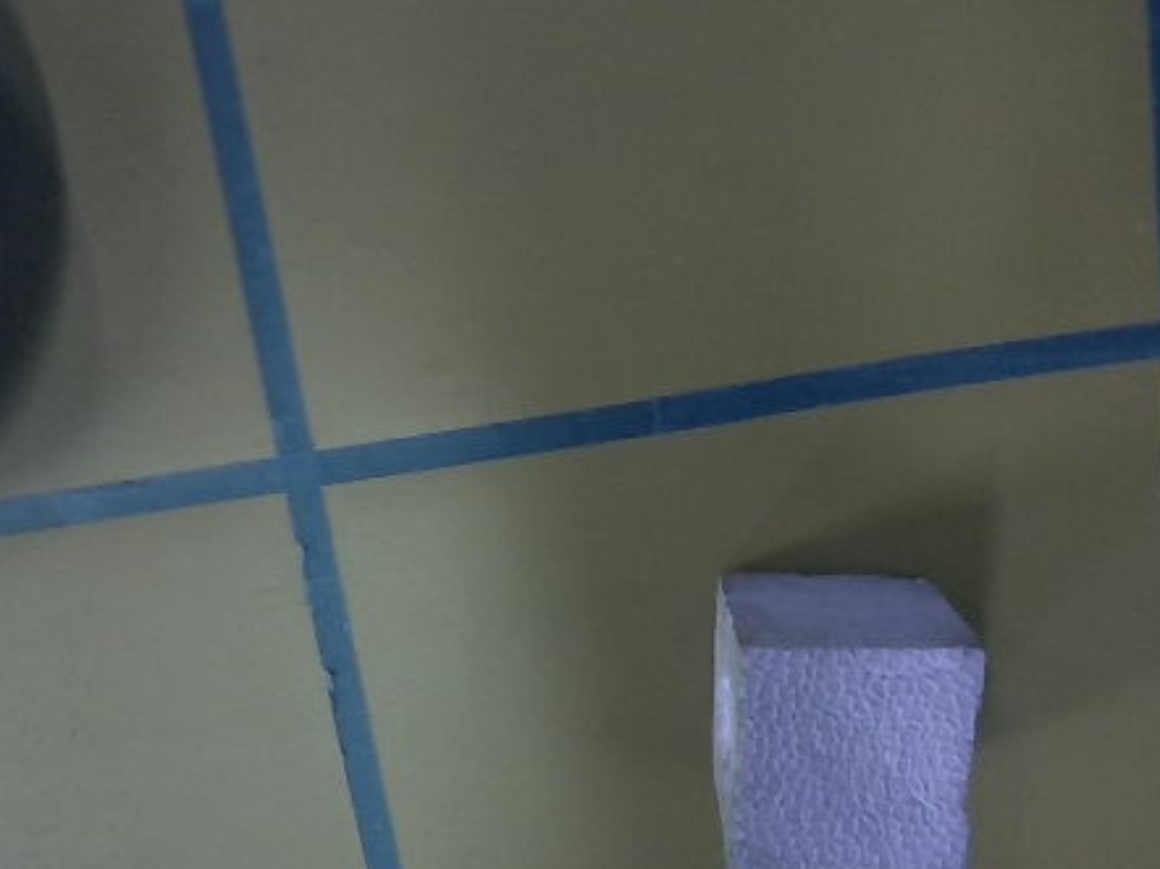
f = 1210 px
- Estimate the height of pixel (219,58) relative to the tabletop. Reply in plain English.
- Relative to the tabletop, the height of pixel (219,58) is 0 millimeters.
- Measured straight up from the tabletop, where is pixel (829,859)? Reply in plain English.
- Pixel (829,859) is 64 millimeters above the tabletop.
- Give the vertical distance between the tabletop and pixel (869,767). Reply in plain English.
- Relative to the tabletop, the height of pixel (869,767) is 64 millimeters.
